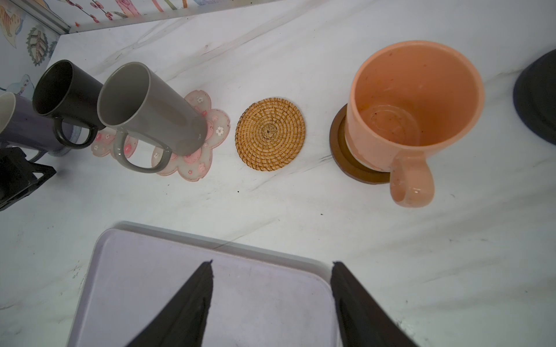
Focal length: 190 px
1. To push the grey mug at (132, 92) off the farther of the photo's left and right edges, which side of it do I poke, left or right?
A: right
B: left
B
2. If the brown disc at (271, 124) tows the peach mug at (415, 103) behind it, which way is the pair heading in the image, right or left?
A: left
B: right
A
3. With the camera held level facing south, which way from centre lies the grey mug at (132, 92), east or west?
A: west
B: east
B
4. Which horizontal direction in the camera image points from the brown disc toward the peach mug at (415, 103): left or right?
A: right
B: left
A
